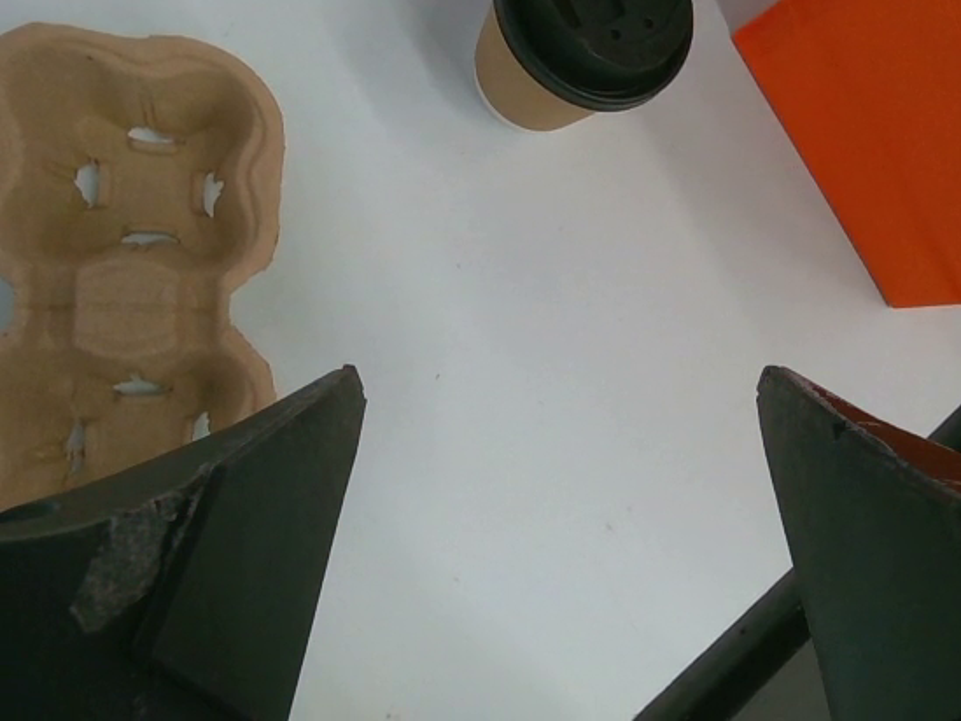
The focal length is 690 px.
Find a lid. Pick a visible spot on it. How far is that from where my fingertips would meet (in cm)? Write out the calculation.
Where the fingertips would meet: pixel (557, 387), depth ≈ 14.9 cm
Lid: pixel (592, 2), depth ≈ 26.9 cm
Ahead = object depth − fingertip depth = 26.9 − 14.9 = 12.0 cm
Right of the fingertips ≈ 1.2 cm
Down from the fingertips ≈ -13.8 cm
Straight-line distance = √(ahead² + right² + down²) = √(12.0² + 1.2² + (-13.8)²) = 18.3 cm
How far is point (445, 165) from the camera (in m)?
0.343
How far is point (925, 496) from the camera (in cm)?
8.2
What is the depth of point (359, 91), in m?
0.329
